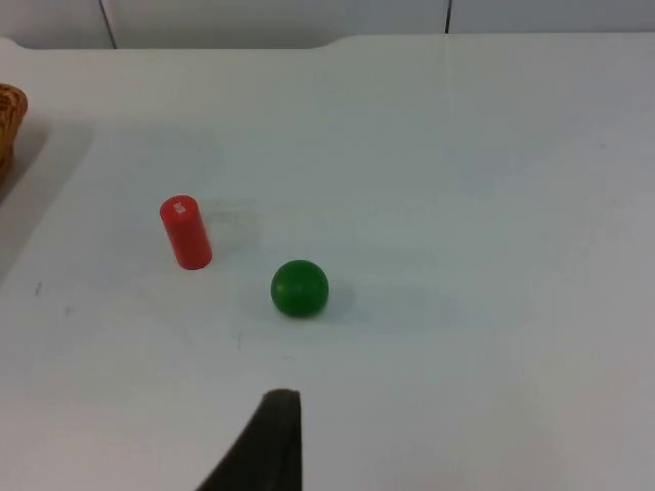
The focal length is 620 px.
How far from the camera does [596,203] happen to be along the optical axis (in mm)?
541

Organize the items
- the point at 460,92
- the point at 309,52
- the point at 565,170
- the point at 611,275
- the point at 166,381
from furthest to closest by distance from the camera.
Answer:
the point at 309,52 > the point at 460,92 > the point at 565,170 > the point at 611,275 > the point at 166,381

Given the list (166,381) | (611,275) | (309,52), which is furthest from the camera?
(309,52)

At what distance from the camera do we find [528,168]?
0.574 metres

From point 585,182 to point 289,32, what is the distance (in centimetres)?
38.3

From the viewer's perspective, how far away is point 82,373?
451 millimetres

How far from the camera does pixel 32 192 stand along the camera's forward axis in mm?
578

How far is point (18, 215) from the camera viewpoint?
0.559 m

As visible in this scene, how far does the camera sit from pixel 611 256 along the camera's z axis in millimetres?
501

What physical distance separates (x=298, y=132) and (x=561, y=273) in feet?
0.935

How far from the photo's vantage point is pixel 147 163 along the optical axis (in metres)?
0.599

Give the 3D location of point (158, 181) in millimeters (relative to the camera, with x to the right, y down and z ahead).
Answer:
(-157, -76, 583)

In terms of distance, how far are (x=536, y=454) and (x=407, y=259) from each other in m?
0.180

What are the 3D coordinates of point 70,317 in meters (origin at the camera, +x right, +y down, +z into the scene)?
(-0.197, 0.042, 0.485)

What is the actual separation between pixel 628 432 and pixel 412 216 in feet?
0.769

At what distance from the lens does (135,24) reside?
0.736 metres

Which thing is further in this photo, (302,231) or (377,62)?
(377,62)

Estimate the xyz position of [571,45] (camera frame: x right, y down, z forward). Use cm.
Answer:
(27.4, -24.3, 70.3)

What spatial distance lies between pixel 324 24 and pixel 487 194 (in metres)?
0.312

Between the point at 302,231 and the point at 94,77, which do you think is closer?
the point at 302,231

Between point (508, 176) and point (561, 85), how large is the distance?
159mm

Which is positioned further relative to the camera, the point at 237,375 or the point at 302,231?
the point at 302,231

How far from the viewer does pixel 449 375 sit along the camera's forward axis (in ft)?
1.435
